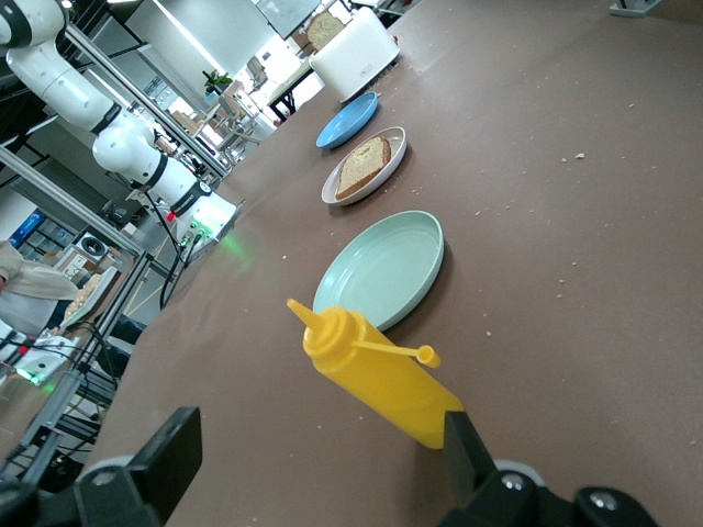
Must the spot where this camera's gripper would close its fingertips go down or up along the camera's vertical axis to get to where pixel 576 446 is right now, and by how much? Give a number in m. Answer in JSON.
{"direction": "down", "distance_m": 0.059}

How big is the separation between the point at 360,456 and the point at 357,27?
3.727ft

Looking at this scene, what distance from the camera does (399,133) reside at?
0.791 metres

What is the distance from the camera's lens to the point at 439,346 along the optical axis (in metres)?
0.412

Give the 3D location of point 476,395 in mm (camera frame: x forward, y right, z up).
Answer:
(351, 101, -108)

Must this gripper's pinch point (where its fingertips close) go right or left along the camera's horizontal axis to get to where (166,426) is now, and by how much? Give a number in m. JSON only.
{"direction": "left", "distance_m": 0.049}

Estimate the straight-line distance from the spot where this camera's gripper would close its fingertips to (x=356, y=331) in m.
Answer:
0.112

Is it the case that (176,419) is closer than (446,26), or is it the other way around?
(176,419)

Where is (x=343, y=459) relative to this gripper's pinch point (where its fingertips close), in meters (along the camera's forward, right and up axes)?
(0.235, 0.000, -0.123)

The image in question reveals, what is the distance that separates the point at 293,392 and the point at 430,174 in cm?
37.7

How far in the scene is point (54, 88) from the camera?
102.2 cm

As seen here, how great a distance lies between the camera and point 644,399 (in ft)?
0.882

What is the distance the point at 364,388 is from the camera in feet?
0.939

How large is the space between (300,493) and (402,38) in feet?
4.553

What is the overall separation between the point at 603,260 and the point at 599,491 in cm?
30.3

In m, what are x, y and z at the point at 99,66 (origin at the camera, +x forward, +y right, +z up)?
(1.605, -0.973, 0.760)

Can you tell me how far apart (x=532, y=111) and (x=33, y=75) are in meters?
1.117

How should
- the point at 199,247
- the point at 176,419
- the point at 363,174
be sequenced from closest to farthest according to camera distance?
the point at 176,419
the point at 363,174
the point at 199,247

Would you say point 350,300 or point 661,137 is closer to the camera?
point 661,137

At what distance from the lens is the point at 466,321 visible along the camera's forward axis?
411 mm

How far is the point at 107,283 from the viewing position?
2.025 metres

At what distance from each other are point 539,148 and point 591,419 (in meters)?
0.343

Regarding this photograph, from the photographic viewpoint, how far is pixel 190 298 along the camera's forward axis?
1044 millimetres

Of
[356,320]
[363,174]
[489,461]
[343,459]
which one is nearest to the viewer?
[489,461]

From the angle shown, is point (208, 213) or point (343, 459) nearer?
point (343, 459)

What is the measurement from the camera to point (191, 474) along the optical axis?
0.473 feet

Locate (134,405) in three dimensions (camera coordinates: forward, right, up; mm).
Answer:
(829, -432, -276)
